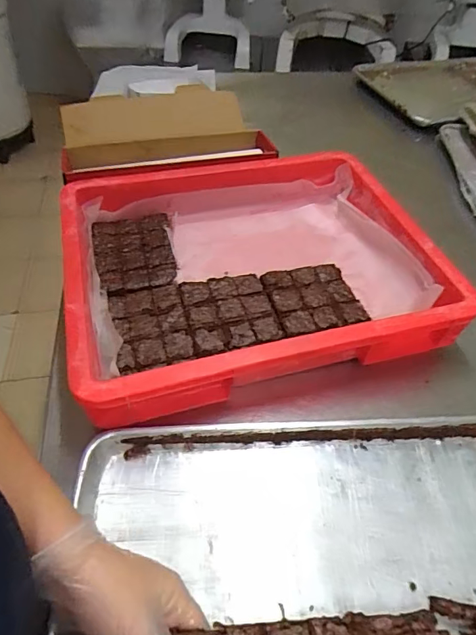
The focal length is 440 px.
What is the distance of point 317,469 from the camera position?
442 millimetres

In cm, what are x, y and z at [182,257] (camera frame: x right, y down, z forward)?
(-8.0, -8.8, 63.3)

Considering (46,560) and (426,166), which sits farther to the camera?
(426,166)

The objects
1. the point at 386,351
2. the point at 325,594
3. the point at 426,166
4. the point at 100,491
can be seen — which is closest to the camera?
the point at 325,594

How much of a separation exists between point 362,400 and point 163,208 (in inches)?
15.64

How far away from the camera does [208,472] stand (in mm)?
434

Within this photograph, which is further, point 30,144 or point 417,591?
point 30,144

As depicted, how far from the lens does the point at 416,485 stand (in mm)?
437

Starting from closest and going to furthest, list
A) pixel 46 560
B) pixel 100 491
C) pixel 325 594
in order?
pixel 46 560, pixel 325 594, pixel 100 491

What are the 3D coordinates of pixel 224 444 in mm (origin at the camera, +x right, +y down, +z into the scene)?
(-13, 123, 448)

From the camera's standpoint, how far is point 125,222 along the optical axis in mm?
639

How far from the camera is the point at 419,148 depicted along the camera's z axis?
89.0 cm

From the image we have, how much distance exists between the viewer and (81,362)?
423 millimetres

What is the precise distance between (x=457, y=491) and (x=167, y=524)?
272mm

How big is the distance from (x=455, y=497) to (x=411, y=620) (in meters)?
0.122

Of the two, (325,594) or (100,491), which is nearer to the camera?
(325,594)

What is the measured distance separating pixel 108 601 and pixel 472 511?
0.326 m

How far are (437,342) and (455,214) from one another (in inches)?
13.30

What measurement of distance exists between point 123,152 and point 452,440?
612 mm

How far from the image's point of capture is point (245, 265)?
641mm

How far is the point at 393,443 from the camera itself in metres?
0.462

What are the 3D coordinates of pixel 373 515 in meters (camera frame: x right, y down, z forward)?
(0.124, 0.179, 0.419)

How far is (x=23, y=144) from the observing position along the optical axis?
236.8 cm
